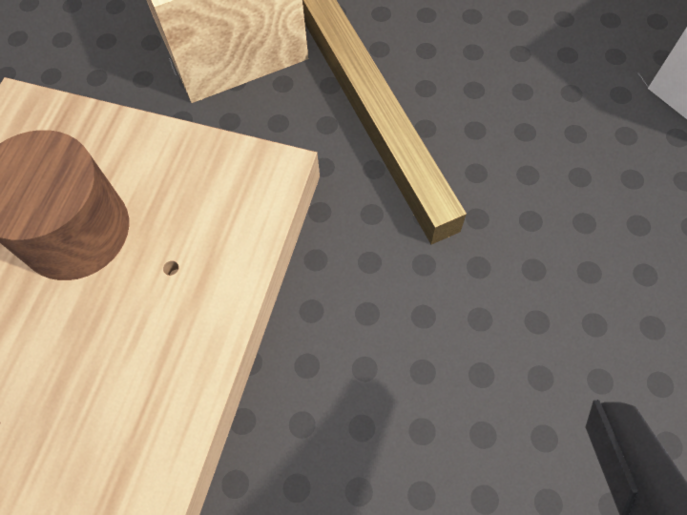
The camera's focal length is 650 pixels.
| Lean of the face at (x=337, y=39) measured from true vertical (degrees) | 90 |
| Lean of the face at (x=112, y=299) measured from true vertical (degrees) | 90 |
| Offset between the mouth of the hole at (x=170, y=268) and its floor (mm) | 6 |
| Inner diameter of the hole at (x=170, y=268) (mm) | 4 |
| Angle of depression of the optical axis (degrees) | 66 |
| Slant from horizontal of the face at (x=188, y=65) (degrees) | 90 |
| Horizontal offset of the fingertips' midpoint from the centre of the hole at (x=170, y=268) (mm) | 56 |
